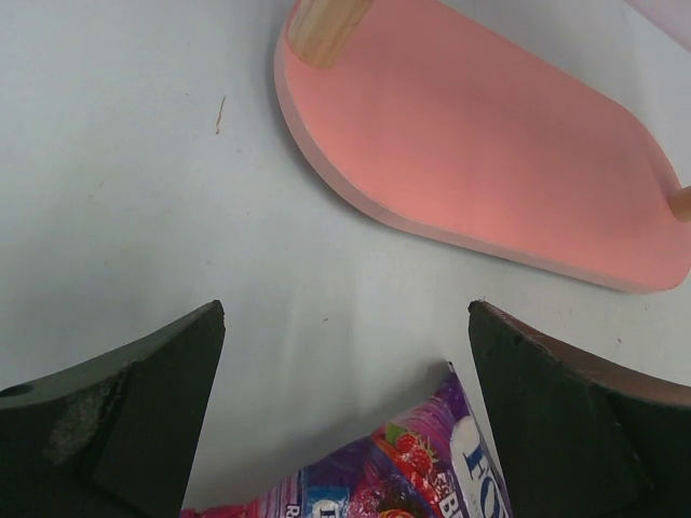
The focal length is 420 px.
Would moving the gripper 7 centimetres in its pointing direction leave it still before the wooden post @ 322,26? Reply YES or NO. YES
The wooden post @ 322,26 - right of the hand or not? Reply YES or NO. NO
